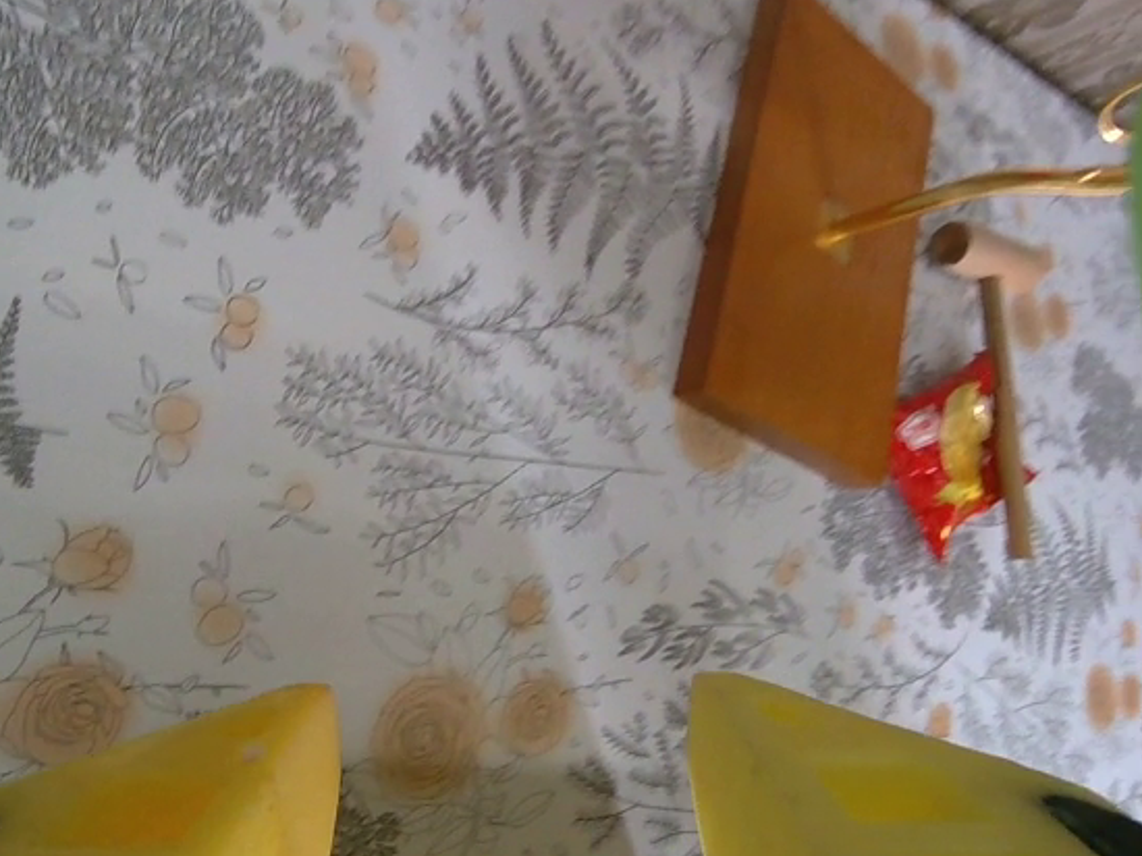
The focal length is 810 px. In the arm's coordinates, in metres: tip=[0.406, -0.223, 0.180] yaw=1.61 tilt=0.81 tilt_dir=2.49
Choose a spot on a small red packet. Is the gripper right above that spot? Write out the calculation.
Small red packet: pixel (949, 445)
Going straight down, the gripper lands at: (197, 618)
Error right in the image: about 0.345 m
Error up in the image: about 0.062 m
Image right, in the arm's axes = (cos(yaw), sin(yaw)) = (cos(1.61), sin(1.61)) = (-0.039, 0.999)
Image up, in the arm's axes = (-sin(yaw), cos(yaw)) = (-0.999, -0.039)
Move = error right * image right + error up * image up = 0.345 * (-0.039, 0.999) + 0.062 * (-0.999, -0.039) = (-0.075, 0.342) m
New position = tip + move = (0.406, -0.223) + (-0.075, 0.342) = (0.331, 0.119) m
Distance to move = sqrt((-0.075)^2 + 0.342^2) = 0.350 m
Lined up (within 0.02 m)? 0.350 >= 0.02, so no
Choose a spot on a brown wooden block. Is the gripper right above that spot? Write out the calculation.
Brown wooden block: pixel (804, 235)
Going straight down, the gripper lands at: (197, 618)
Error right in the image: about 0.247 m
Error up in the image: about 0.151 m
Image right, in the arm's axes = (cos(yaw), sin(yaw)) = (cos(1.61), sin(1.61)) = (-0.039, 0.999)
Image up, in the arm's axes = (-sin(yaw), cos(yaw)) = (-0.999, -0.039)
Move = error right * image right + error up * image up = 0.247 * (-0.039, 0.999) + 0.151 * (-0.999, -0.039) = (-0.160, 0.241) m
New position = tip + move = (0.406, -0.223) + (-0.160, 0.241) = (0.246, 0.018) m
Distance to move = sqrt((-0.160)^2 + 0.241^2) = 0.289 m
Lined up (within 0.02 m)? 0.289 >= 0.02, so no
